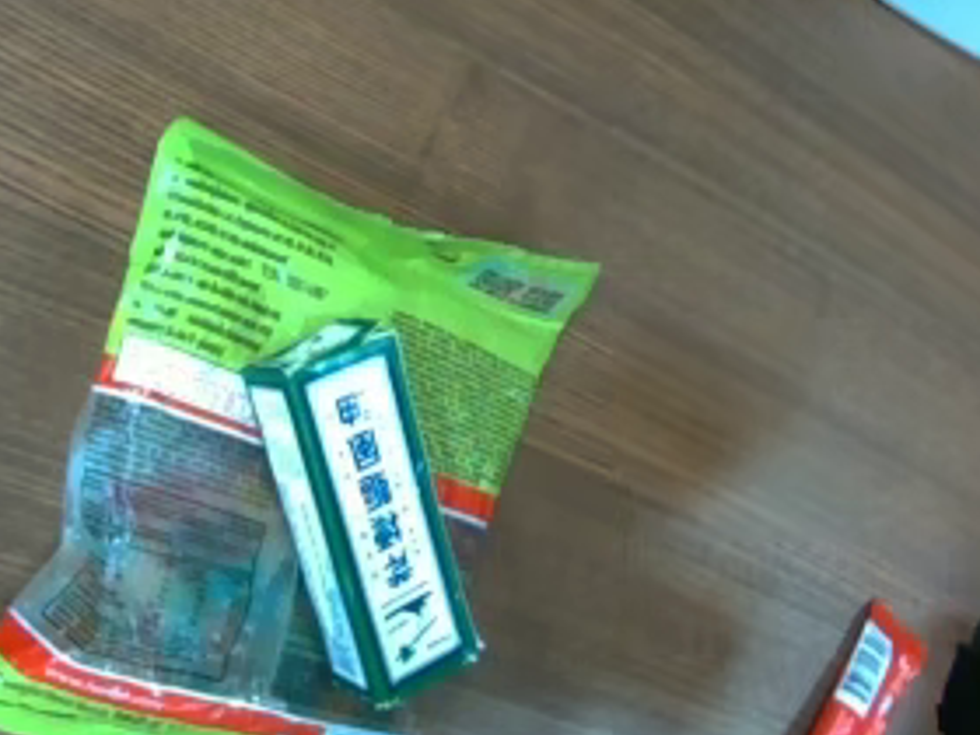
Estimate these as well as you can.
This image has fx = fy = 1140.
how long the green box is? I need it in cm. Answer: 9.7
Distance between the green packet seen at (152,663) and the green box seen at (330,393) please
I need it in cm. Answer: 8.0
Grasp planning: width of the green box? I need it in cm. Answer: 3.8
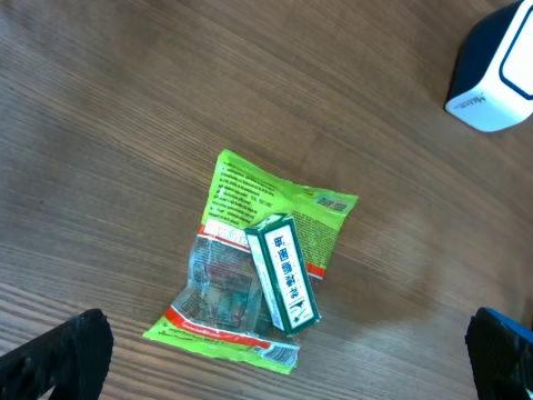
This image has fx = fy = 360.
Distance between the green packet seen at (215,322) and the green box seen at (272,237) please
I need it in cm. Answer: 8.0
